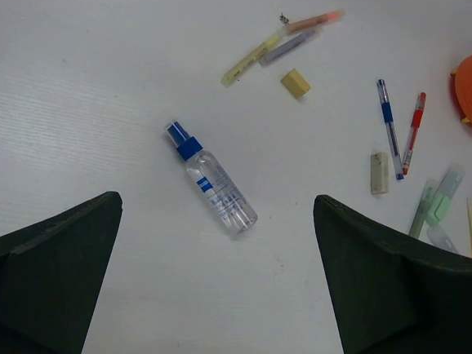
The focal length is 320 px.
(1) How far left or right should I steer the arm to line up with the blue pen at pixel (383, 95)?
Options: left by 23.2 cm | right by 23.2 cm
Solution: right by 23.2 cm
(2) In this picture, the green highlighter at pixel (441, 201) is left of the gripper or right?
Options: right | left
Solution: right
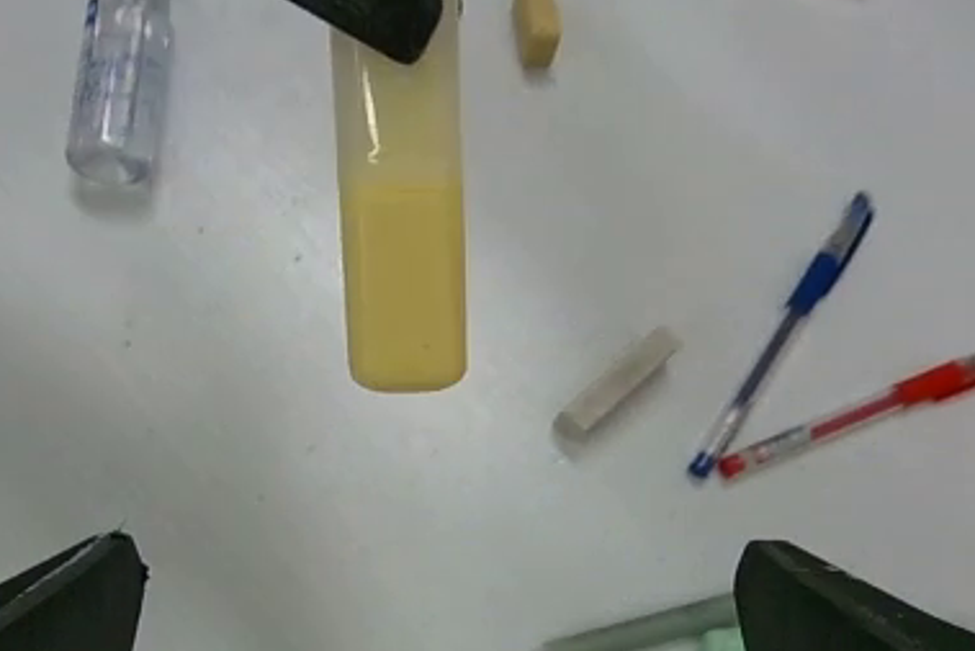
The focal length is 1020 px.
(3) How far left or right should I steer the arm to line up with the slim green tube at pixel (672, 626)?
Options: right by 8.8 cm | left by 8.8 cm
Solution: right by 8.8 cm
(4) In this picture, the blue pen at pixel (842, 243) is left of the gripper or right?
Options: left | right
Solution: right
